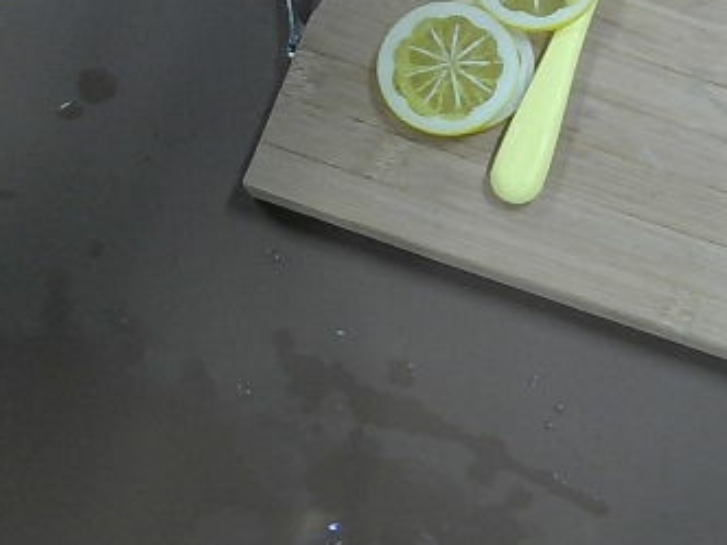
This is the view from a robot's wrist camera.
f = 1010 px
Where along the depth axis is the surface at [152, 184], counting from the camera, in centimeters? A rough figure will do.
That's 44 centimeters.

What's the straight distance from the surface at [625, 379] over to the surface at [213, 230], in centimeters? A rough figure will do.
Approximately 18 centimeters.

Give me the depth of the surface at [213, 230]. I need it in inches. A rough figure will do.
Around 17 inches.

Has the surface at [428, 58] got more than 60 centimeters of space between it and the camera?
no

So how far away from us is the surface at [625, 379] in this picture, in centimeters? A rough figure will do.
It's roughly 41 centimeters from the lens.

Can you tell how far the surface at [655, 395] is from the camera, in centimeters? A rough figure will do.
41 centimeters or so.

